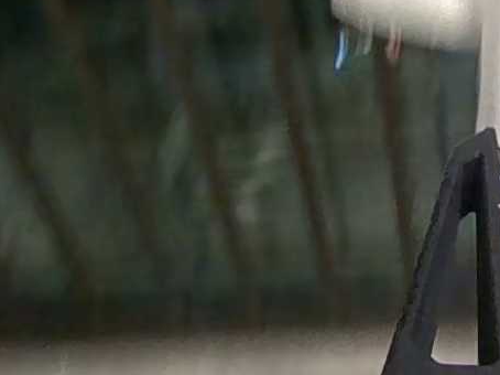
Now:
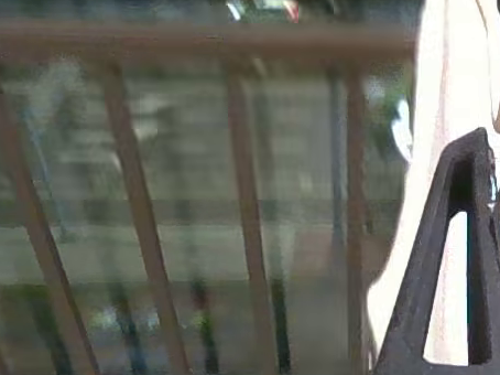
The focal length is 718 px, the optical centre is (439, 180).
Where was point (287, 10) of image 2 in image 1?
out of view
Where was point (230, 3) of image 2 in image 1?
out of view
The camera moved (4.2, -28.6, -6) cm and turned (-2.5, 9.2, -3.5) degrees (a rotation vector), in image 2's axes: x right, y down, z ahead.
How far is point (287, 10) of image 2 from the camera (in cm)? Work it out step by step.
In image 1: out of view, so can't triangulate
Estimated depth ≈ 76.3 cm
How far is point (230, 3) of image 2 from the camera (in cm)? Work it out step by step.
In image 1: out of view, so can't triangulate
Estimated depth ≈ 76.5 cm
